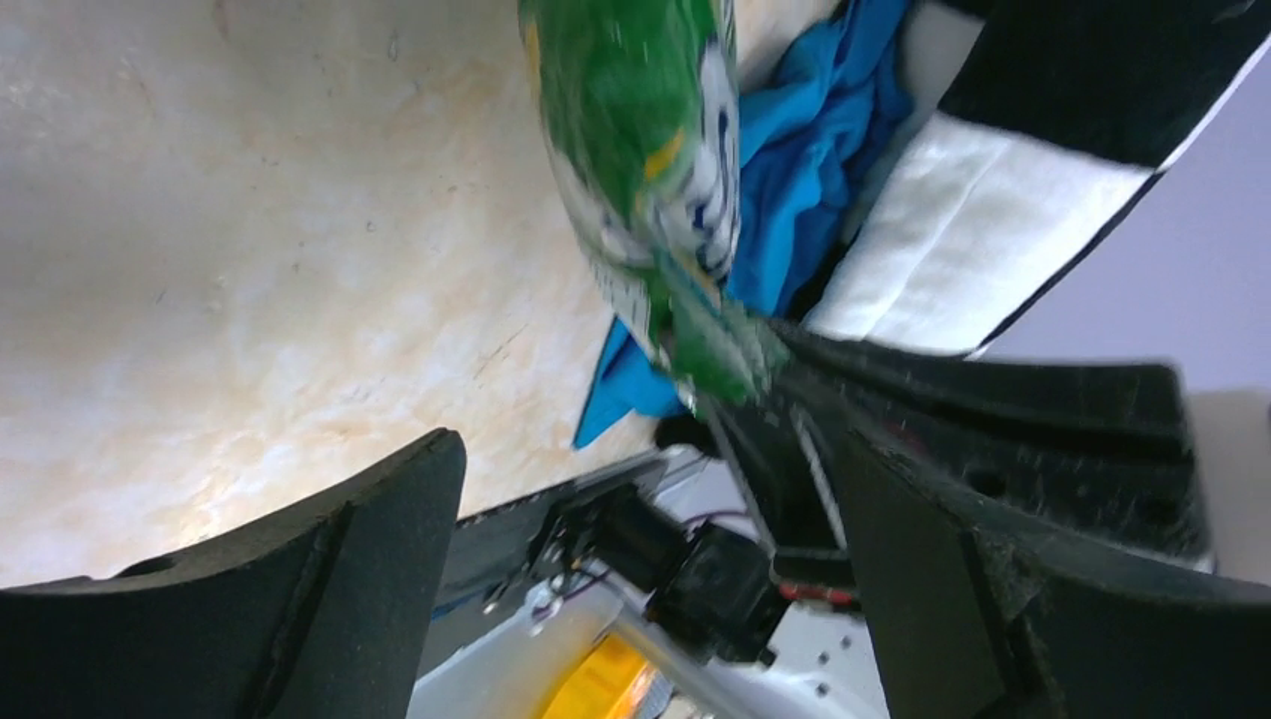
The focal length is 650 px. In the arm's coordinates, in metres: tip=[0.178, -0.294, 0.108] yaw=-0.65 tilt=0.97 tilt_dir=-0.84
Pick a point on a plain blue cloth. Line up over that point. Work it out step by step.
Plain blue cloth: at (832, 105)
Going straight down, the gripper lands at: (360, 258)
Offset right in the picture: about 0.262 m
Offset up in the picture: about -0.096 m (measured parallel to the ground, though from here the point appears above the landing spot)
Picture right, in the arm's axes = (cos(yaw), sin(yaw)) = (cos(-0.65), sin(-0.65)) = (0.796, -0.605)
Picture up, in the arm's axes = (-sin(yaw), cos(yaw)) = (0.605, 0.796)
Move = offset right * picture right + offset up * picture up = 0.262 * (0.796, -0.605) + (-0.096) * (0.605, 0.796) = (0.150, -0.235) m
Goal = tip + move = (0.178, -0.294) + (0.150, -0.235) = (0.328, -0.529) m
Distance to move = sqrt(0.150^2 + (-0.235)^2) = 0.279 m
Lined up already (within 0.02 m)? 0.279 >= 0.02, so no
